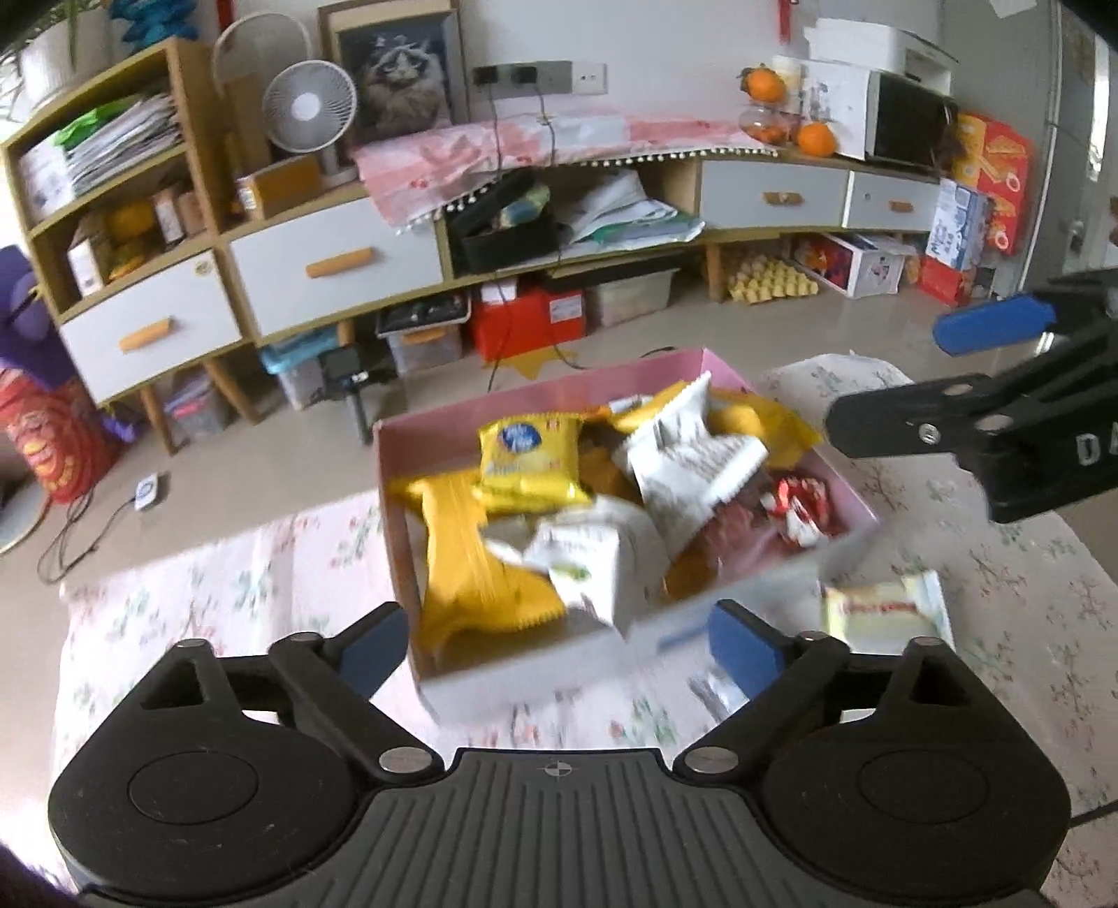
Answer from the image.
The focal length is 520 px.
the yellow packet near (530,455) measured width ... 5.1 cm.
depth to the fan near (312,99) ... 66.7 cm.
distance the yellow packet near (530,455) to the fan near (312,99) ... 89.0 cm.
